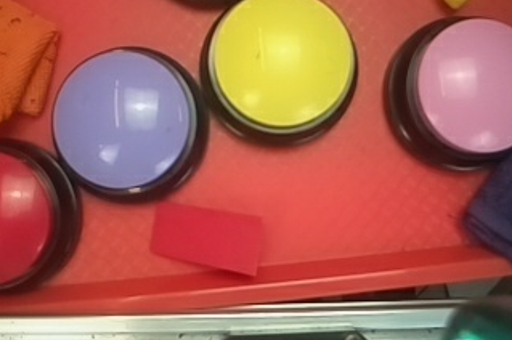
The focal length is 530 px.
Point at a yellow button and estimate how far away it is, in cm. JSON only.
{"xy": [280, 60], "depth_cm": 27.0}
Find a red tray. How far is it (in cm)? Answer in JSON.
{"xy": [405, 244], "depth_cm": 30.1}
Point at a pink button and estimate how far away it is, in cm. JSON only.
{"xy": [479, 87], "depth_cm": 26.9}
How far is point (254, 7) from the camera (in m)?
0.274
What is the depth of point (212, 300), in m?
0.289
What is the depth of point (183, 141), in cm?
27.5
